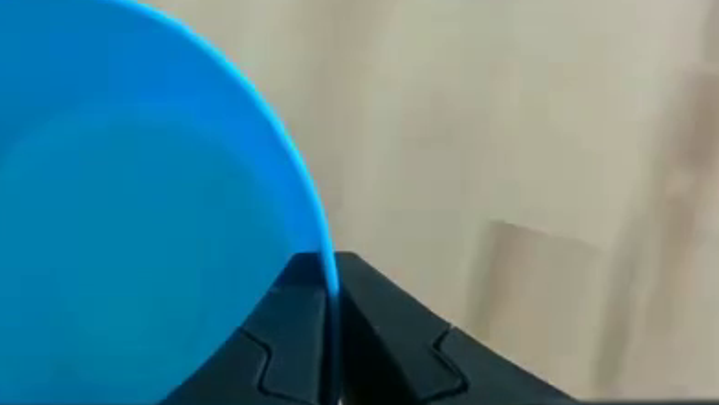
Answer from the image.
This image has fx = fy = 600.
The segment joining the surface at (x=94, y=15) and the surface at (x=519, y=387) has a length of 9.7 centimeters.
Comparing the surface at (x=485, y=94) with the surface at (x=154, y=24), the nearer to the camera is the surface at (x=154, y=24).
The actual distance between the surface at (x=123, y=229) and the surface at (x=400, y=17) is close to 12.2 centimeters.
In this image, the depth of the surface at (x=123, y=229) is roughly 13.0 centimeters.
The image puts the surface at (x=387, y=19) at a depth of 20.5 centimeters.
